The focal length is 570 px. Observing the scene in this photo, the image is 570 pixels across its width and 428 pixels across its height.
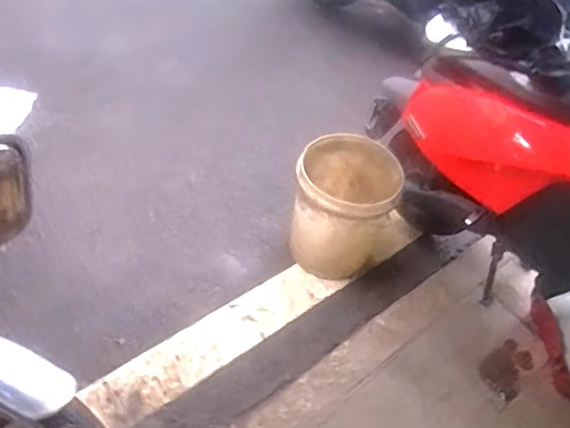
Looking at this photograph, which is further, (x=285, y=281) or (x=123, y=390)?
(x=285, y=281)

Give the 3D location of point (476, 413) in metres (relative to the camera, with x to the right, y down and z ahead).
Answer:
(0.497, 0.519, 1.476)

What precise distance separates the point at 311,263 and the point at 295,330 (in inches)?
8.49

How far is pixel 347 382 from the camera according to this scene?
1.513m

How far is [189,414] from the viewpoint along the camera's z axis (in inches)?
57.16

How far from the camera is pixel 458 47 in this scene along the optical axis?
4.755 feet

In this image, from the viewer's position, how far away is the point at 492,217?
173.1 centimetres

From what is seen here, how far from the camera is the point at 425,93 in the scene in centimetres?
161.1

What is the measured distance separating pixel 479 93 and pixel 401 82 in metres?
0.332

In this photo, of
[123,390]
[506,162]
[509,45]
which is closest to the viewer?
[509,45]

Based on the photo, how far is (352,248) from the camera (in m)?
1.726

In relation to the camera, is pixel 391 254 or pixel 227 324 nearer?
pixel 227 324

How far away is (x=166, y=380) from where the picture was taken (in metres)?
1.469

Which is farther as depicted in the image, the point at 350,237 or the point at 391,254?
the point at 391,254

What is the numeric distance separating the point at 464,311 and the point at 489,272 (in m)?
0.156

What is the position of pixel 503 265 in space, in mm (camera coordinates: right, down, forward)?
(658, 156, 1708)

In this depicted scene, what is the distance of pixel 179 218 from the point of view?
5.887 ft

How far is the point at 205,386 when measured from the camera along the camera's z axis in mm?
1506

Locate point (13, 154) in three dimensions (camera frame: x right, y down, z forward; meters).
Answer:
(-0.499, -0.109, 1.049)

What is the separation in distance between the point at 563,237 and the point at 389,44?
4.439 feet

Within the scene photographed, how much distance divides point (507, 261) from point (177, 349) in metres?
0.998

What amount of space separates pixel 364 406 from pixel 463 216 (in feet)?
2.195

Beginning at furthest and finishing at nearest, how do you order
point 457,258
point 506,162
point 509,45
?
point 457,258 > point 506,162 > point 509,45
